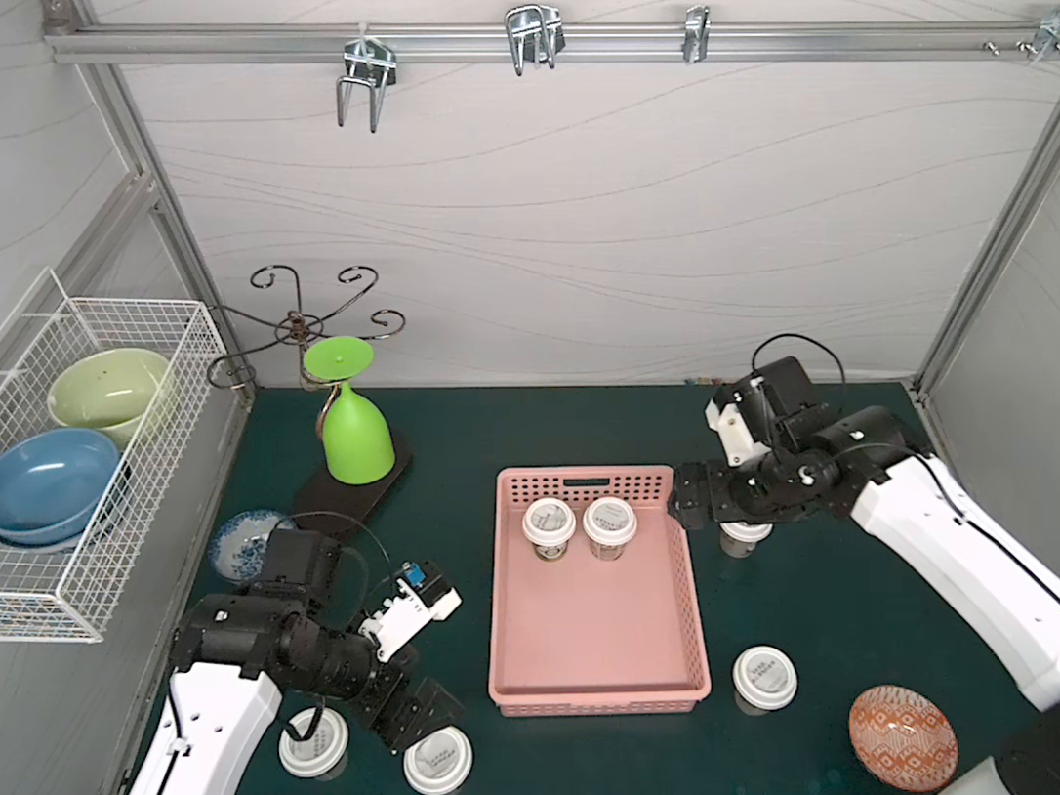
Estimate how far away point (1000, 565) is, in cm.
48.5
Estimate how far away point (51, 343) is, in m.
0.74
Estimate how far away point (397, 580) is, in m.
0.67
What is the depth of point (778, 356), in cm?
62.7
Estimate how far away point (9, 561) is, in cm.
65.4
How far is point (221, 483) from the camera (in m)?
1.16
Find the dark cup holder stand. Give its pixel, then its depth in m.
(297, 327), 0.851 m
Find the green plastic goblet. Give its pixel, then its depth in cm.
(357, 443), 85.4 cm
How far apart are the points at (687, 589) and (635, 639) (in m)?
0.10
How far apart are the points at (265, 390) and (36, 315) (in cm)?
51.6
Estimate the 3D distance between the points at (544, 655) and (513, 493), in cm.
24.3
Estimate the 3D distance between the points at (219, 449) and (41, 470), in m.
0.54
